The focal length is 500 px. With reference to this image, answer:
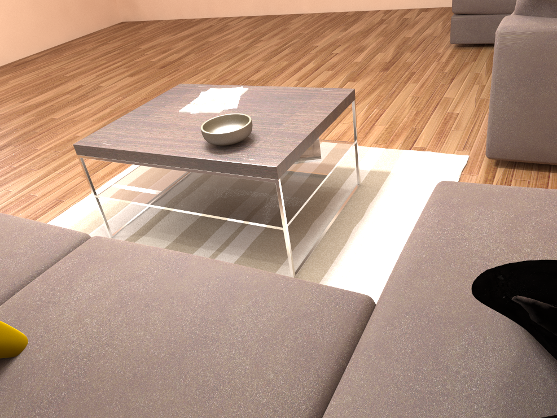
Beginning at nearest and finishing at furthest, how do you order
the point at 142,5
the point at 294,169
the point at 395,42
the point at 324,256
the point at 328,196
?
the point at 324,256, the point at 294,169, the point at 328,196, the point at 395,42, the point at 142,5

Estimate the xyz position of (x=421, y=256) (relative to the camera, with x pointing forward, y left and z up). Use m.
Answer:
(1.32, -0.38, -0.13)

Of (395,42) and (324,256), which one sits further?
(395,42)

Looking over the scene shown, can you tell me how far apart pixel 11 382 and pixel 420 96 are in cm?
339

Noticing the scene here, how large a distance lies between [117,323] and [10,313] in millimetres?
357

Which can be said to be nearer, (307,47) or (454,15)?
(454,15)

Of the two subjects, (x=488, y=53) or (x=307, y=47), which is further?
(x=307, y=47)

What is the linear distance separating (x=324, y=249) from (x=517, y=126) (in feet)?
3.94

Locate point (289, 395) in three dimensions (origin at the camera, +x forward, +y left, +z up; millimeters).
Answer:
(1013, -22, -379)

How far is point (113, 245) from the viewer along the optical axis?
1593mm

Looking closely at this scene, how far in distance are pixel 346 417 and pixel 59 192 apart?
9.33 feet

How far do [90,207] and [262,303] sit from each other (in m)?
2.10

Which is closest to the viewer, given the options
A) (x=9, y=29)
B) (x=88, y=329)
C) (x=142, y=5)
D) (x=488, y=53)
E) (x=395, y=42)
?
(x=88, y=329)

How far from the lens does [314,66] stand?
4.87 m

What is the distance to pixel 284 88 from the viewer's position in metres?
2.65

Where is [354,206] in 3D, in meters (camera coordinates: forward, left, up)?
(2.61, -0.39, 0.01)

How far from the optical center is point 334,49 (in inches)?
208

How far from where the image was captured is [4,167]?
377cm

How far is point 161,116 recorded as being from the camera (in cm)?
256

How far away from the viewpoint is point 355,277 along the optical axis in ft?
6.99

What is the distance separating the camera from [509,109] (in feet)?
8.31

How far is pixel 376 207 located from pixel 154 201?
3.66ft

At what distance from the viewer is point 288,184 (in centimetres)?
237
